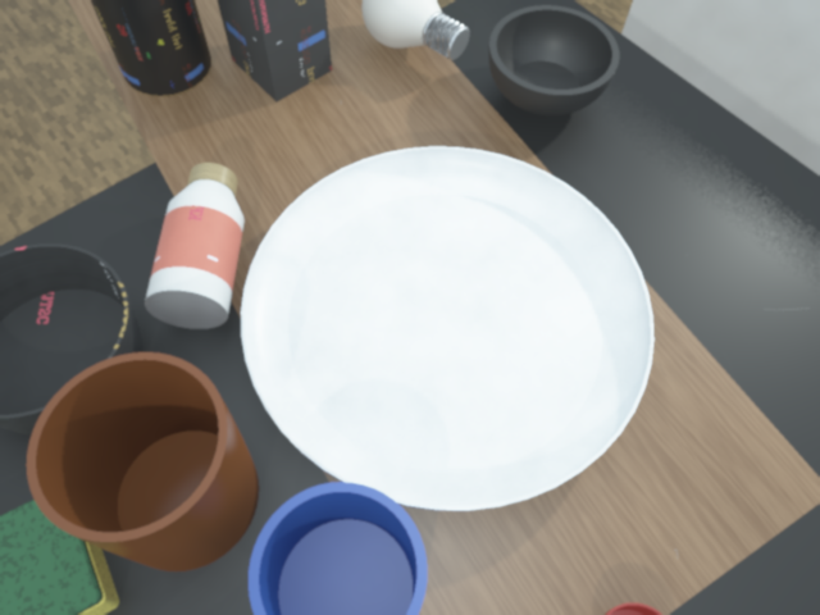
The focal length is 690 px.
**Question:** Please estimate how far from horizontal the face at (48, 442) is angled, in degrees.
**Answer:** 90 degrees.

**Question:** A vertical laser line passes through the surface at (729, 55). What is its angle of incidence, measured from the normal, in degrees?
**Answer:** 90 degrees.

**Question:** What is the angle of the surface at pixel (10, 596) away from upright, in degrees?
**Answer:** 90 degrees.

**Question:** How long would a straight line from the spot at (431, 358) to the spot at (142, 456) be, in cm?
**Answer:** 17 centimeters.

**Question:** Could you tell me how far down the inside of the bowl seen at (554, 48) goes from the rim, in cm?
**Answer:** 3 centimeters.

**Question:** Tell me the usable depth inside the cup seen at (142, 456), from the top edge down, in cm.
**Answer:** 9 centimeters.

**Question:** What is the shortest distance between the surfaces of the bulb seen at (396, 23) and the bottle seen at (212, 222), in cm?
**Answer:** 17 centimeters.

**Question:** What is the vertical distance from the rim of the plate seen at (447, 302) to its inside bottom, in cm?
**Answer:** 2 centimeters.

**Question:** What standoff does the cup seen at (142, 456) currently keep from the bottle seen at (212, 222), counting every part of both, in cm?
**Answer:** 6 centimeters.

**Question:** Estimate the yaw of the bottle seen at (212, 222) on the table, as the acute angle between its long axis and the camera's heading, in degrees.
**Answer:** 1 degree.

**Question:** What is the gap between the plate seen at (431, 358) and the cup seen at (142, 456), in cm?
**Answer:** 2 centimeters.

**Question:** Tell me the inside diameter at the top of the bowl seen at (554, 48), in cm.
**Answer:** 8 centimeters.

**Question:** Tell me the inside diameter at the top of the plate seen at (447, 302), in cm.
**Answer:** 24 centimeters.

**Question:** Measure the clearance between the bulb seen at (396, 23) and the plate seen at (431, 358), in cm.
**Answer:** 9 centimeters.

